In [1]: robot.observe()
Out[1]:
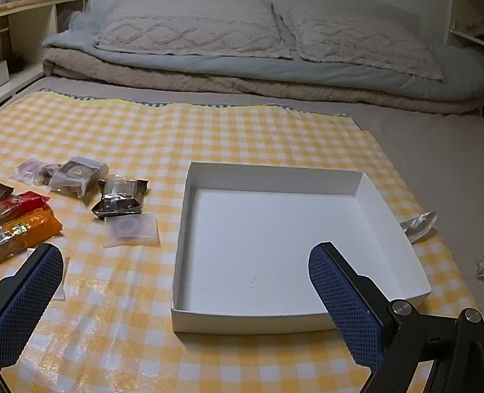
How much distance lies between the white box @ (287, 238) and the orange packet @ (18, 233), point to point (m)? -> approximately 0.372 m
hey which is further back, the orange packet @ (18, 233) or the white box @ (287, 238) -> the white box
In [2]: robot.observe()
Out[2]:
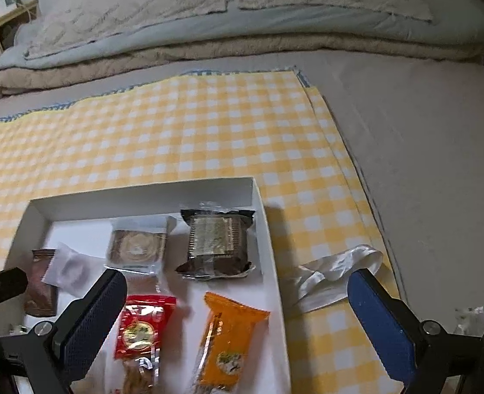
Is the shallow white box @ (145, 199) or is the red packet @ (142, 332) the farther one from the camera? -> the shallow white box
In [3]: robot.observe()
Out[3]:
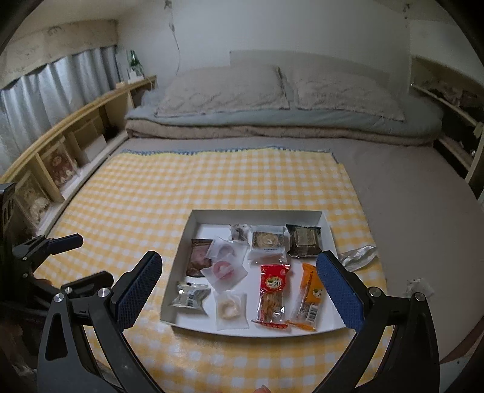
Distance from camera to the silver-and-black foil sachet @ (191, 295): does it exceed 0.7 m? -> no
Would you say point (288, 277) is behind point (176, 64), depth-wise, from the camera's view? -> no
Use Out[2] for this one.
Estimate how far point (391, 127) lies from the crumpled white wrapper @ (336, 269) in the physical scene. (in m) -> approximately 0.326 m
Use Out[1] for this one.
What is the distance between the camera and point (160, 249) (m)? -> approximately 0.378 m
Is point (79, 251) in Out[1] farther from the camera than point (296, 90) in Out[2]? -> no
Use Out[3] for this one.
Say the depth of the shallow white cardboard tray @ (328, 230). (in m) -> approximately 0.363 m
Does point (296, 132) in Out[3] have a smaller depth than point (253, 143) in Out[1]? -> no
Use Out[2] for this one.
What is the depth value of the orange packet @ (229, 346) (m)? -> approximately 0.197 m
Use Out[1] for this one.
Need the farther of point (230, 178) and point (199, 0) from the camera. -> point (199, 0)
